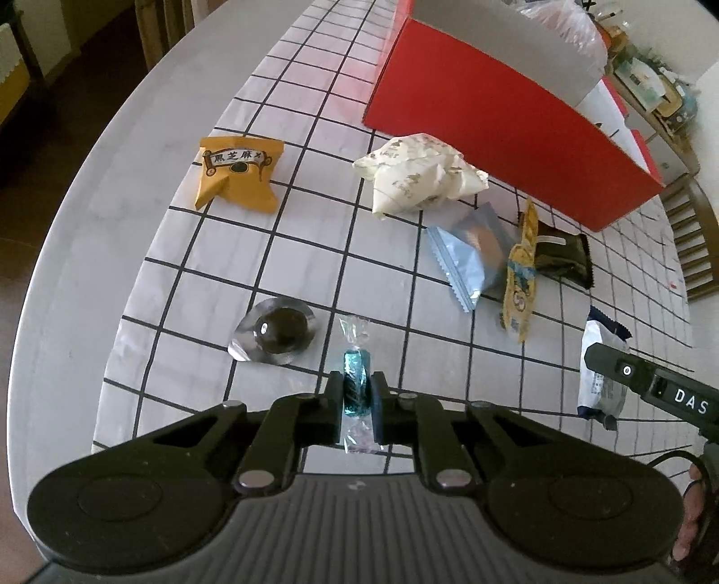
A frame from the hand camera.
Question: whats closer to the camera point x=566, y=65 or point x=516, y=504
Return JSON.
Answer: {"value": "point x=516, y=504"}

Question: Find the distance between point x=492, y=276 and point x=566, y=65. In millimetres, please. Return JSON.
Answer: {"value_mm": 348}

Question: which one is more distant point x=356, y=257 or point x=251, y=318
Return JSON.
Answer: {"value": "point x=356, y=257"}

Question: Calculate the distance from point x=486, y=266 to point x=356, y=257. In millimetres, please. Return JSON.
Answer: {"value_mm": 87}

